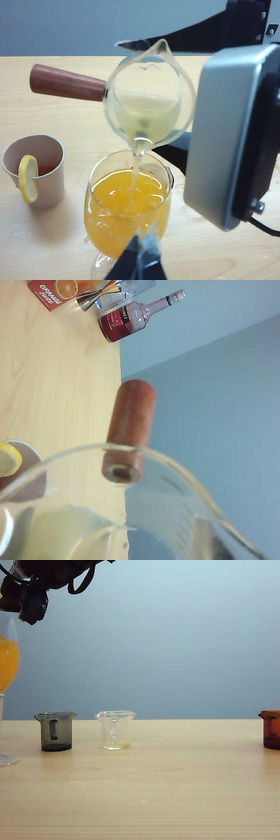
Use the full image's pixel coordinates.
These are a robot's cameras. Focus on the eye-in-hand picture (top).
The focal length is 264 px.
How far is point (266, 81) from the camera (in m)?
0.09
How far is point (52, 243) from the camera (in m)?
0.36
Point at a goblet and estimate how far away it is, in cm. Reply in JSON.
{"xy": [128, 210], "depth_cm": 21.9}
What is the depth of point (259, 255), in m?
0.39
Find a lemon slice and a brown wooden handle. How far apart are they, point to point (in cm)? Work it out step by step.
Lemon slice: at (28, 179), depth ≈ 30.6 cm
Brown wooden handle: at (66, 83), depth ≈ 16.8 cm
Gap in the image plane ≈ 12.5 cm
Depth gap = 30.6 - 16.8 = 13.8 cm
Total distance = √(gap in the image plane² + depth gap²) = √(12.5² + 13.8²) = 18.6 cm
